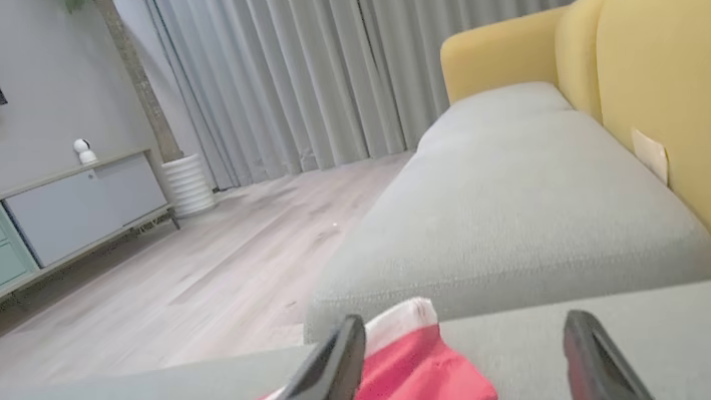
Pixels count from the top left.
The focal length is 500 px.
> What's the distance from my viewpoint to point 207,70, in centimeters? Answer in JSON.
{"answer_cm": 411.1}
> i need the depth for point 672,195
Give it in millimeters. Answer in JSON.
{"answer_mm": 643}
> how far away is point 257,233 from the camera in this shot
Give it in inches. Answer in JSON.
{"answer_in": 104.2}
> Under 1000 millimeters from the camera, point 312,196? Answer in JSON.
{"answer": false}
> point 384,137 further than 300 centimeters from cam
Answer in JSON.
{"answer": true}
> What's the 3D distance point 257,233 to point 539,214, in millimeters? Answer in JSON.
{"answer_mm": 2117}
